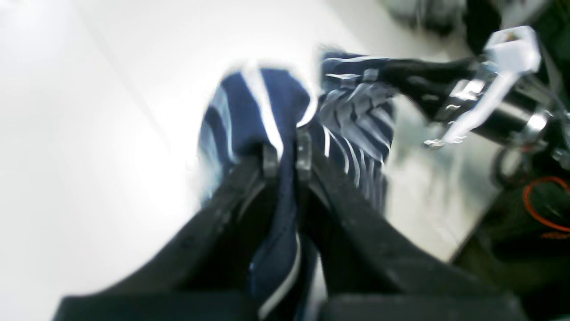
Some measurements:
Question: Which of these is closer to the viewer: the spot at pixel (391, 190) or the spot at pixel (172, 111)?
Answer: the spot at pixel (172, 111)

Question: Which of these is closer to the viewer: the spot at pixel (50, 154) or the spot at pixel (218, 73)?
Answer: the spot at pixel (50, 154)

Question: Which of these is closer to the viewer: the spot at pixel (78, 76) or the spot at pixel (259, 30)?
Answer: the spot at pixel (78, 76)

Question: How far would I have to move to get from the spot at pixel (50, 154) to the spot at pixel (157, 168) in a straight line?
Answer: around 10.9 centimeters

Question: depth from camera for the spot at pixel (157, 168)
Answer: around 27.9 centimeters

